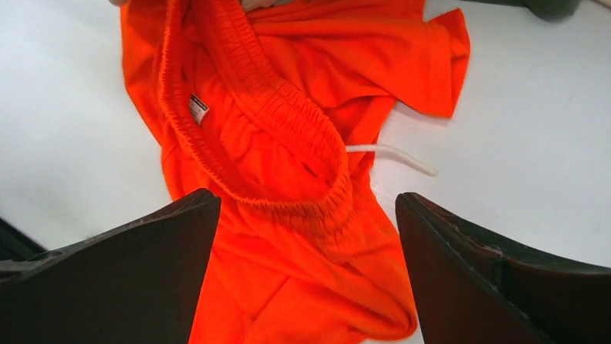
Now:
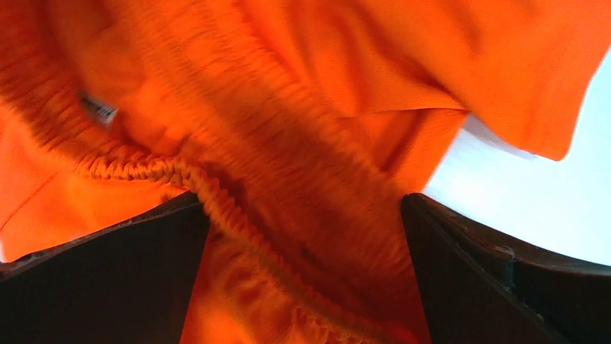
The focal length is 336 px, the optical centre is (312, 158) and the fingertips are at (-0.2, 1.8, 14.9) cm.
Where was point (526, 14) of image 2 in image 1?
[406, 47]
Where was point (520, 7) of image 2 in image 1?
[402, 45]
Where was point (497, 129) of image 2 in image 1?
[411, 104]
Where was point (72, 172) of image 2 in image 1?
[185, 146]
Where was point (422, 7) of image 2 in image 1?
[359, 51]
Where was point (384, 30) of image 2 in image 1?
[345, 64]
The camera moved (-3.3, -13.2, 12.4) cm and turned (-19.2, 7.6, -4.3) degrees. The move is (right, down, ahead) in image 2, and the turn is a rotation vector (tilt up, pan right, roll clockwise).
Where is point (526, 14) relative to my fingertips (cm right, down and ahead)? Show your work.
Match in image 1: (406, 47)
Lens distortion: small
Without the rotation = (406, 47) rotated by (19.2, -7.6, 4.3) degrees = (386, -85)
Disparity in x = 386 − 526 = -140 px
Pixels from centre = 386 − 312 = 74 px
Depth = (focal length × move right − pixels from centre × move ahead) / disparity = (336 × (-3.3) − 74 × 12.4) / (-140) = (-1108.8 − 917.6) / (-140) = -2026.4 / (-140) = 14.5 cm
Right of the camera ≈ 9.4 cm
Down from the camera ≈ -6.3 cm
Offset = (right, down, depth) − fingertips = (9.4, -6.3, 14.5) − (-0.2, 1.8, 14.9) = (9.6, -8.1, -0.4) cm
Between the fingers? no
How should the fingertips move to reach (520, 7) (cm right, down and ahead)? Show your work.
Match in image 1: (402, 45)
Lens distortion: small
Without the rotation = (402, 45) rotated by (19.2, -7.6, 4.3) degrees = (382, -89)
Disparity in x = 382 − 520 = -138 px
Pixels from centre = 382 − 312 = 70 px
Depth = (focal length × move right − pixels from centre × move ahead) / disparity = (336 × (-3.3) − 70 × 12.4) / (-138) = (-1108.8 − 868) / (-138) = -1976.8 / (-138) = 14.3 cm
Right of the camera ≈ 9.0 cm
Down from the camera ≈ -6.5 cm
Offset = (right, down, depth) − fingertips = (9.0, -6.5, 14.3) − (-0.2, 1.8, 14.9) = (9.2, -8.3, -0.6) cm
Between the fingers? no
